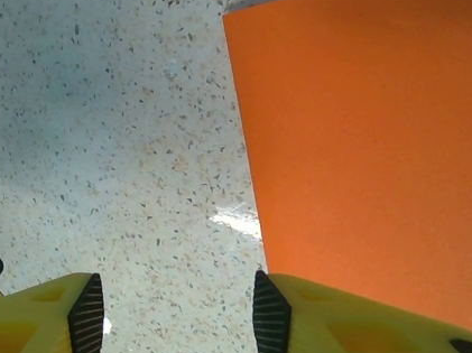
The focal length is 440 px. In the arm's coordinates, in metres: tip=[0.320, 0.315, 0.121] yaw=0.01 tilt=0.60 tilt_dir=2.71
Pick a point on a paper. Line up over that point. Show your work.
Paper: at (377, 150)
Spot straight below the gripper: (317, 164)
Error right in the image ~ 0.023 m
Error up in the image ~ 0.009 m
Image right, in the arm's axes = (cos(yaw), sin(yaw)) = (cos(0.01), sin(0.01)) = (1.000, 0.010)
Image up, in the arm's axes = (-sin(yaw), cos(yaw)) = (-0.010, 1.000)
Move = error right * image right + error up * image up = 0.023 * (1.000, 0.010) + 0.009 * (-0.010, 1.000) = (0.023, 0.009) m
New position = tip + move = (0.320, 0.315) + (0.023, 0.009) = (0.343, 0.324) m
Length of the move = sqrt(0.023**2 + 0.009**2) = 0.025 m
Lined up to begin with (within 0.02 m)? 0.025 >= 0.02, so no
